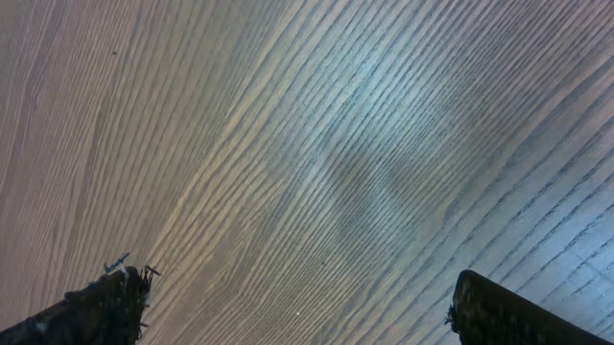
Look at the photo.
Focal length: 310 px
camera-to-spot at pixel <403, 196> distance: 20.8 cm
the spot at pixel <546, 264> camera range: 18.5 cm
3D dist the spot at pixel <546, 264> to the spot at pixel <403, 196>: 9.1 cm
